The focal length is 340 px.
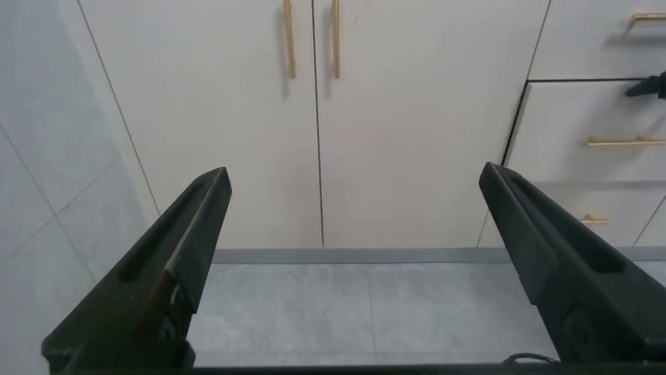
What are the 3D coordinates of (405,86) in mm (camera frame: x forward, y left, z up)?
(647, -141, 201)

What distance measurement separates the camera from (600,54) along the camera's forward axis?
0.62 metres

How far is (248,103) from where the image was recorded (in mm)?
661

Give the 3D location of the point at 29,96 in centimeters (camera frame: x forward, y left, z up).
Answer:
(51.0, 46.4, 14.6)

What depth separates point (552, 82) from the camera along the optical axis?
64.7 centimetres

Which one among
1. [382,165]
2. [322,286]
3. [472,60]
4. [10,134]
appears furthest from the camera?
[322,286]

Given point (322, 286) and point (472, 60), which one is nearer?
point (472, 60)

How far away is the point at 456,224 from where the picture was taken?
848mm

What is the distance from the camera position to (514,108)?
67.5 cm

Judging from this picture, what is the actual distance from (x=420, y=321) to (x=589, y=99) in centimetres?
60.7

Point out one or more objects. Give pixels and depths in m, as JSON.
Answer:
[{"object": "grey tiled floor", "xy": [354, 302], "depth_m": 0.876}, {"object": "cream cabinet doors", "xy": [311, 124], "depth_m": 0.688}]

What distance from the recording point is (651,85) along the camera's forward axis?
0.64 m

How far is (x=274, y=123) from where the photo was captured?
0.69 meters

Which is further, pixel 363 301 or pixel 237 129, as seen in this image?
pixel 363 301

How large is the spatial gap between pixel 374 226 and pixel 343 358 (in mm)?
314

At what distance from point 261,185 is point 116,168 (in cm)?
30.4

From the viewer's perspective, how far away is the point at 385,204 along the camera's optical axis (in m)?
0.81

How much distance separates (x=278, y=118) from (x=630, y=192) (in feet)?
2.77
